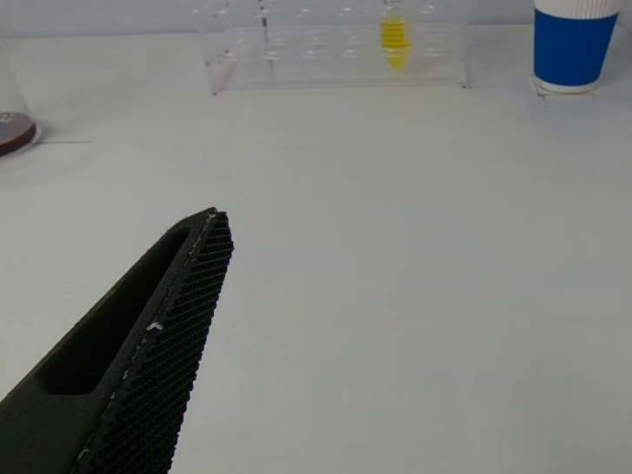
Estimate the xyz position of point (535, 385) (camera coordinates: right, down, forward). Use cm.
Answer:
(10.0, 6.8, 24.7)

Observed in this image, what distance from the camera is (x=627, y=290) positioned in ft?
0.937

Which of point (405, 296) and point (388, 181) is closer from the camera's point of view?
point (405, 296)

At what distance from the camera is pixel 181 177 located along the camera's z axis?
1.408ft

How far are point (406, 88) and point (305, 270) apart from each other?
25.7 cm

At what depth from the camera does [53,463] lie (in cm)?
7.2

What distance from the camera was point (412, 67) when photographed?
0.520m

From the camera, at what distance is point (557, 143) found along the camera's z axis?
0.412 meters

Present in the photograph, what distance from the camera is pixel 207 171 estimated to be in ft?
1.418

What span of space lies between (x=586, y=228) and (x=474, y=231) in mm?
70

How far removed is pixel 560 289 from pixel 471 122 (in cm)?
20.2

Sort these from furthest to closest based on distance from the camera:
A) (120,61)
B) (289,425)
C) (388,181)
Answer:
(120,61)
(388,181)
(289,425)

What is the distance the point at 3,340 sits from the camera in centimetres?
31.5

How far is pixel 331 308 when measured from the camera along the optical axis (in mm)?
304

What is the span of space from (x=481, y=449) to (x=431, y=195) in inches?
7.42

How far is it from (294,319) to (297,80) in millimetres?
305

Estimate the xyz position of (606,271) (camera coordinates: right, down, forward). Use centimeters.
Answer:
(16.2, 2.0, 29.9)

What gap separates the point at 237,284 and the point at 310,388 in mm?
87

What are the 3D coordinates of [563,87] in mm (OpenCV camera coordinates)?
(216, -131, 472)

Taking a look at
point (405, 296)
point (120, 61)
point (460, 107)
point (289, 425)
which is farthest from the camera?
point (120, 61)

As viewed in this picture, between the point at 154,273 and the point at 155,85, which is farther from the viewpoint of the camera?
the point at 155,85

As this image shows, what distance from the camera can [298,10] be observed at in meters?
0.658

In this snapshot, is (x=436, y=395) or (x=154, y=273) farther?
(x=436, y=395)
